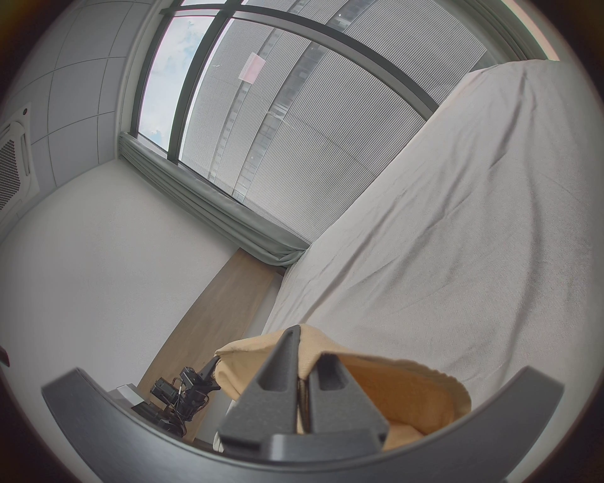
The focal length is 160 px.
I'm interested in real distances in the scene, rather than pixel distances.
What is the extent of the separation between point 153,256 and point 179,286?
0.322 m

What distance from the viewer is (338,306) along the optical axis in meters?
0.471

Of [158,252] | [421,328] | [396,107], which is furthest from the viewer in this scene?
[158,252]

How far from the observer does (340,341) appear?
36.7cm

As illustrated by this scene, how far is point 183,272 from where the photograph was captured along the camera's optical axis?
1.023 metres

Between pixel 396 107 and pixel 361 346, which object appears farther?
pixel 396 107

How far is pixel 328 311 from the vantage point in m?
0.499

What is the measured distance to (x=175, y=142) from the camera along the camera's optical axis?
1170 mm

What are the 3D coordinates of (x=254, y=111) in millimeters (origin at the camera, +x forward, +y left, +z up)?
(952, 337, 933)

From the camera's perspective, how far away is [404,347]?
217 mm

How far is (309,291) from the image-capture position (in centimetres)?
74.1

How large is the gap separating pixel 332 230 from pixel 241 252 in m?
0.819

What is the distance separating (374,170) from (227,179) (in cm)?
119.2

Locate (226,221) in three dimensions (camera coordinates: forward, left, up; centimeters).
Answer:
(127.5, 62.0, 17.3)

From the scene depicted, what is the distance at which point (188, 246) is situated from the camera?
1.176m

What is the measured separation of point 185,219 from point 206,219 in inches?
9.56

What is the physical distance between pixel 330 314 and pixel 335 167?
945 mm

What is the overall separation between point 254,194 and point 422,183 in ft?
3.973

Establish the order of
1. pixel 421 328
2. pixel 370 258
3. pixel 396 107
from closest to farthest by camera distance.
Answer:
pixel 421 328 < pixel 370 258 < pixel 396 107

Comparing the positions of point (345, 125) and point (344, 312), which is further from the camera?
point (345, 125)

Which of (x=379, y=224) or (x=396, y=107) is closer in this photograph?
(x=379, y=224)

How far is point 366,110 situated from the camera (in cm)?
80.0

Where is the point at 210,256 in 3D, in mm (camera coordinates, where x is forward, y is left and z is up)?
(1224, 746, -116)
